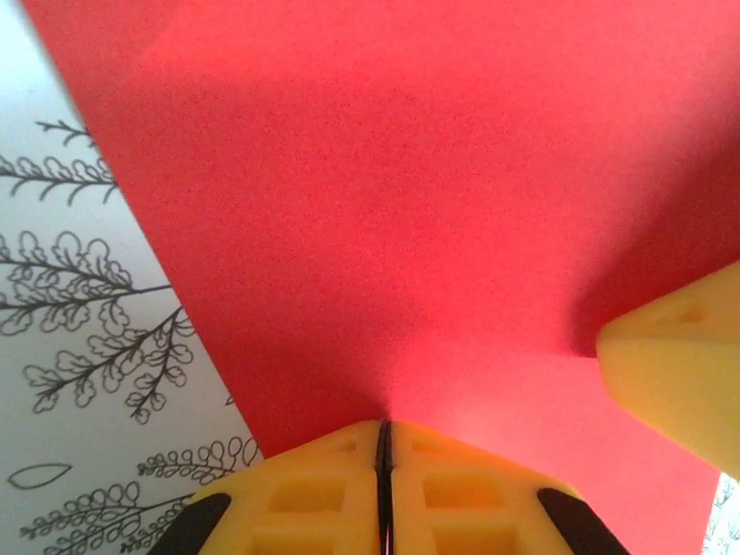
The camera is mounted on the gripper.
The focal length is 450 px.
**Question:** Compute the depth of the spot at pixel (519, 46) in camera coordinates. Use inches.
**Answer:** 3.4 inches

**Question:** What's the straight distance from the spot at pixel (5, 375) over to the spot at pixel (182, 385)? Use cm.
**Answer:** 2.3 centimetres

